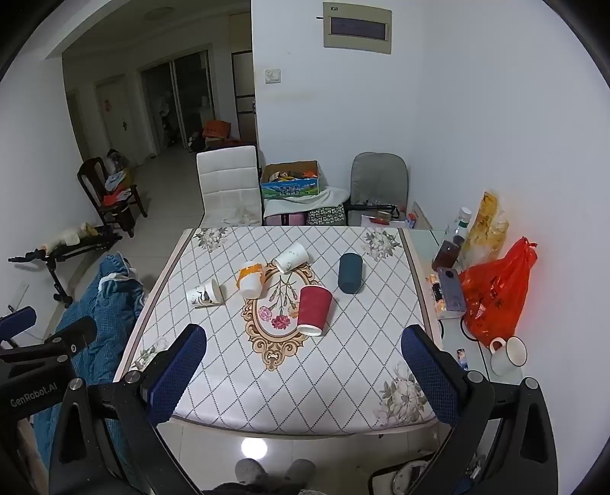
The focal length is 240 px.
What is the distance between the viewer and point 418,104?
42.22 inches

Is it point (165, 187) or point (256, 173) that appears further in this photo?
point (165, 187)

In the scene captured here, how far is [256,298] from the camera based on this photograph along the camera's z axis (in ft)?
2.18

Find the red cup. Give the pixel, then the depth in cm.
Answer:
(314, 310), 56.2 cm

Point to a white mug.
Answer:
(509, 354)

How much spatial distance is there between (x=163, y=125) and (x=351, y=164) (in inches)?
194.61

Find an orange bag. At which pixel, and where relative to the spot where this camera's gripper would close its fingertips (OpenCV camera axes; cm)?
(500, 293), offset (52.1, 5.4, 32.8)

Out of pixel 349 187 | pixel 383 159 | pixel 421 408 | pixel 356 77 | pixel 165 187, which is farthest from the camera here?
pixel 165 187

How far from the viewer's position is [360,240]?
84.3 centimetres

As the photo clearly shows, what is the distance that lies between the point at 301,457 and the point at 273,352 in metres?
0.81

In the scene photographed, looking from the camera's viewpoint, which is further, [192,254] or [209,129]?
[209,129]

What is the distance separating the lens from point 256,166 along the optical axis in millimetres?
1365

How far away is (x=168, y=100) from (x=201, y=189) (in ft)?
13.87

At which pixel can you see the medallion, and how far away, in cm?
(276, 316), 62.6 cm

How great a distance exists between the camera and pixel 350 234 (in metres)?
0.87

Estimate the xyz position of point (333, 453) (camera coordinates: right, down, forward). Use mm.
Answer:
(146, 962, 861)

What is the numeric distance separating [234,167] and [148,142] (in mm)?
4071

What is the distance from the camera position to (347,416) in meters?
0.43

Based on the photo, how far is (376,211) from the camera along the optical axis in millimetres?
1442

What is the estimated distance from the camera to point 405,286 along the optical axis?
27.12 inches

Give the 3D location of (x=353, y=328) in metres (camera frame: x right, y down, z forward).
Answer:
(0.133, 0.184, 0.596)
